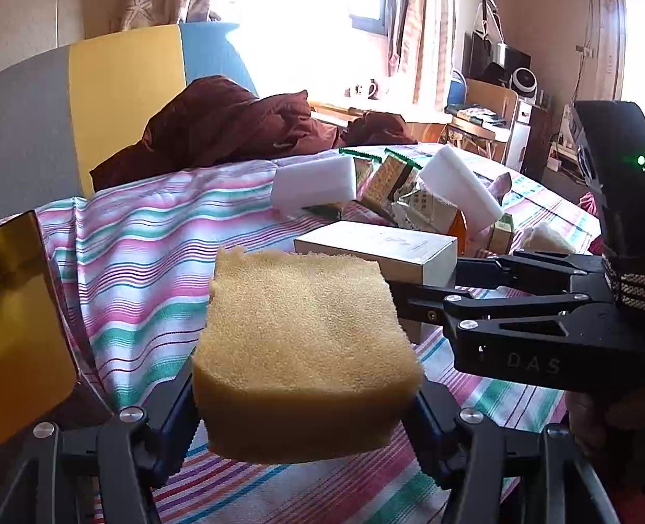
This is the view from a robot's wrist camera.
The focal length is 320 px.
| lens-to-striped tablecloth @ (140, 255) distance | 26.3 cm. |
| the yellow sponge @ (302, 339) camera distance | 9.4 cm. |
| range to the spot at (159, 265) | 25.8 cm. |
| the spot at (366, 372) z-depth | 8.7 cm. |
